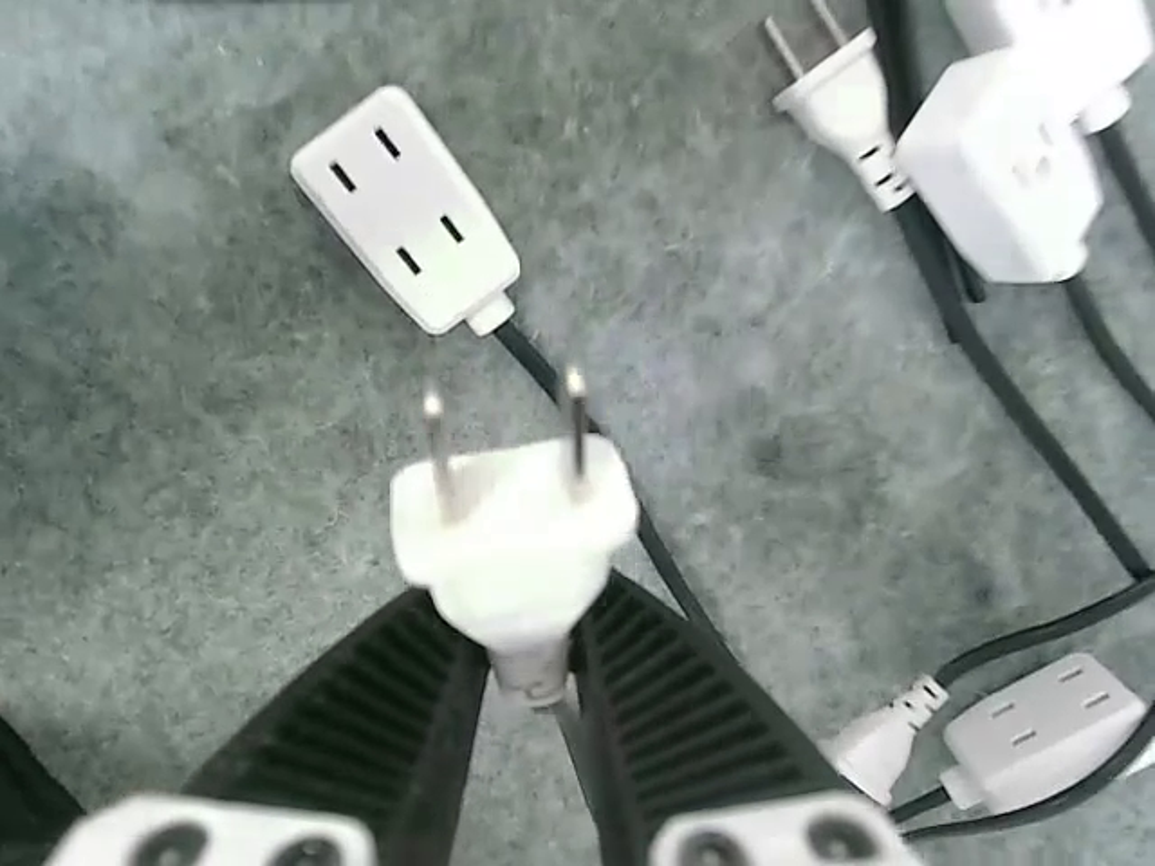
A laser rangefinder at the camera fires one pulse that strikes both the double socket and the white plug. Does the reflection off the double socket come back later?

yes

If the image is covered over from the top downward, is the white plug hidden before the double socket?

no

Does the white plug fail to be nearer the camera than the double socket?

no

